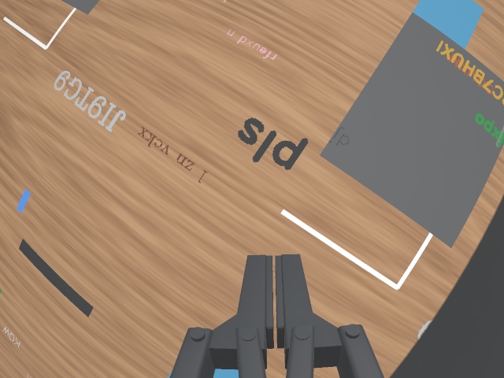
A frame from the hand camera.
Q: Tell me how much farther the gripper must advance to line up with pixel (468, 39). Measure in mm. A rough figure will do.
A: 78
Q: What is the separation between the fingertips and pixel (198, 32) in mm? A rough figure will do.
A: 124
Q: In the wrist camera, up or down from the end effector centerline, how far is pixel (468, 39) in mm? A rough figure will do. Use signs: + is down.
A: -89
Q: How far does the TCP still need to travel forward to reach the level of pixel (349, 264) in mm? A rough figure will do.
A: 16
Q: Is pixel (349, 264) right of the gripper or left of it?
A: right
